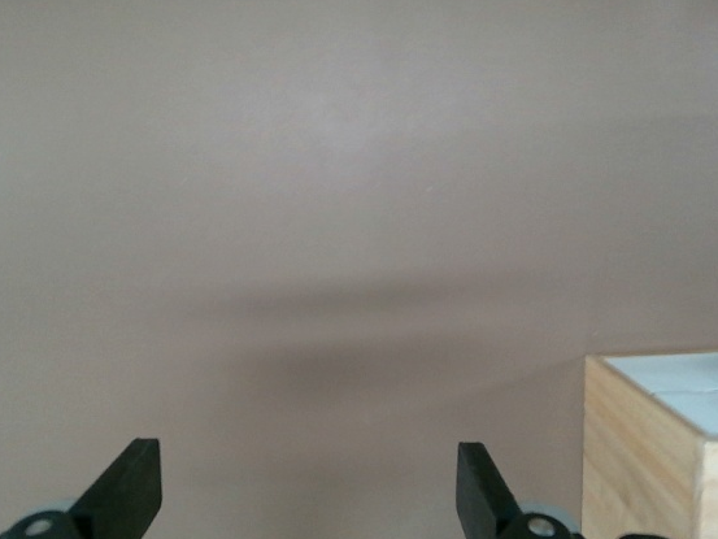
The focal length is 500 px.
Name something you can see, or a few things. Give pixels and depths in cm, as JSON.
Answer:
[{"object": "box", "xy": [657, 457], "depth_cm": 46.4}]

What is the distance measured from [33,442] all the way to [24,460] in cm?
2.9

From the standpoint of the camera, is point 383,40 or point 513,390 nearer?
point 383,40

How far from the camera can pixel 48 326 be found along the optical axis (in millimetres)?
589

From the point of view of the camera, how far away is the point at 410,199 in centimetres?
56.3

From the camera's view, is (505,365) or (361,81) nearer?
(361,81)

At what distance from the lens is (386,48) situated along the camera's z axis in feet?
1.755

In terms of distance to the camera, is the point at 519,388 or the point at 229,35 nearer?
the point at 229,35

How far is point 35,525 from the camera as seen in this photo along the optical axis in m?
0.103

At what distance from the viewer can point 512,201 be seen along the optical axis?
56.5 cm

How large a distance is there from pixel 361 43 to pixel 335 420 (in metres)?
0.432

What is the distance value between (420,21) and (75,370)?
567 mm

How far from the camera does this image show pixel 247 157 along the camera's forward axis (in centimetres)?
55.4

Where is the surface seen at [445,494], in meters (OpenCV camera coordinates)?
(0.107, 0.278, 0.628)

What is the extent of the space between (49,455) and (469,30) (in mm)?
708

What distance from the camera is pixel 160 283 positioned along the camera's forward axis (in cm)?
57.9

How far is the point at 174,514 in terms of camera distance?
0.632m

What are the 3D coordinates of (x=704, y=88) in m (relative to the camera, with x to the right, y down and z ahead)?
(0.370, -0.194, 0.544)
